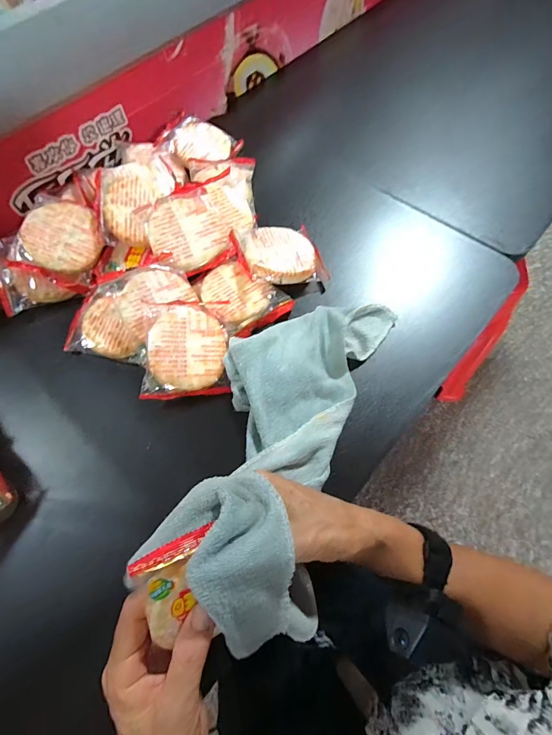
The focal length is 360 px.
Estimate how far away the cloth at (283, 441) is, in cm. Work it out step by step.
Edge pixels: (324, 307), (235, 659)
Physical span ≈ 32.7 cm
Span in pixels = √((324 - 235)² + (659 - 307)²) = 363 px
Depth = focal length · physical span / span in pixels = 360 · 32.7 / 363 = 32.4 cm
